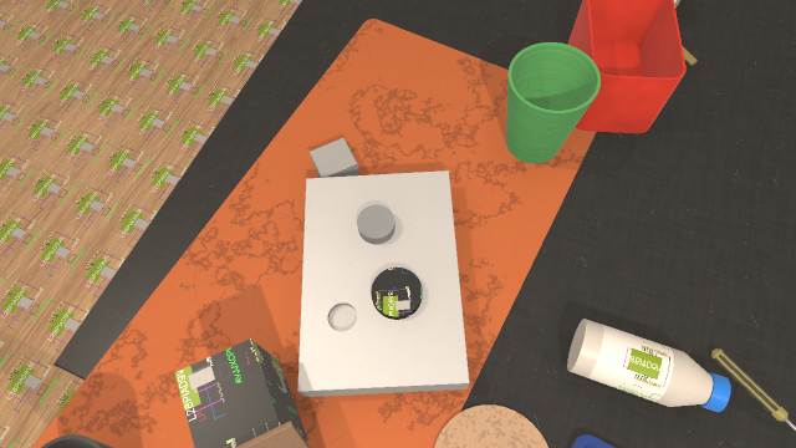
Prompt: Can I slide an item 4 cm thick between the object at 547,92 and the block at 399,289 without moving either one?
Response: yes

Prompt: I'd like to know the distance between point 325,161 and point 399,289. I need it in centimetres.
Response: roughly 17 cm

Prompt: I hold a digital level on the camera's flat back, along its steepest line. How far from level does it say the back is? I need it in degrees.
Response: roughly 26 deg

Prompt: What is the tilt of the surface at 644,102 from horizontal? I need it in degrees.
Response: roughly 90 deg

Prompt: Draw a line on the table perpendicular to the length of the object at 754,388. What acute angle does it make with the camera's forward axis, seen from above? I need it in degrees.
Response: roughly 52 deg

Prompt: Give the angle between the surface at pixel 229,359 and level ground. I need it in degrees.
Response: roughly 0 deg

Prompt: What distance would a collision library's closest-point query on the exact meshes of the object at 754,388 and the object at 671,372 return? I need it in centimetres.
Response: roughly 2 cm

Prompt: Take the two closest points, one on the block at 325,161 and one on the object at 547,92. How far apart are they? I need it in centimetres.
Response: roughly 16 cm

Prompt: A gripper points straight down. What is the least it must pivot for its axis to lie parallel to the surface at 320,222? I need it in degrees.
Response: roughly 90 deg

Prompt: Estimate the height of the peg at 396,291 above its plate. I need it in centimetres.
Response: roughly 1 cm

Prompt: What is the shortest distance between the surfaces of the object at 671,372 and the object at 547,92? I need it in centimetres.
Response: roughly 18 cm

